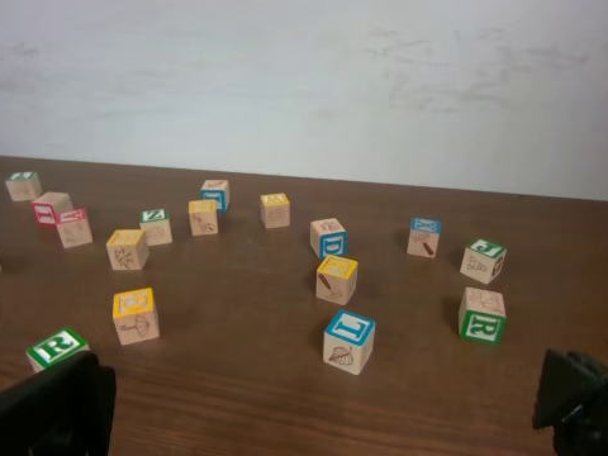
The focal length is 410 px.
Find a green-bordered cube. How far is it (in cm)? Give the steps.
Position in the image: (483, 318)
Edges: (478, 340), (487, 291)
Span in pixels = √((487 - 478)² + (340 - 291)²) = 50 px
True span ≈ 4.2 cm
Depth = focal length × true span / span in pixels = 410 × 4.2 / 50 = 34.4 cm
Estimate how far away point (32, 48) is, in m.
0.607
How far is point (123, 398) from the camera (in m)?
0.287
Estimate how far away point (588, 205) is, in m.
0.569
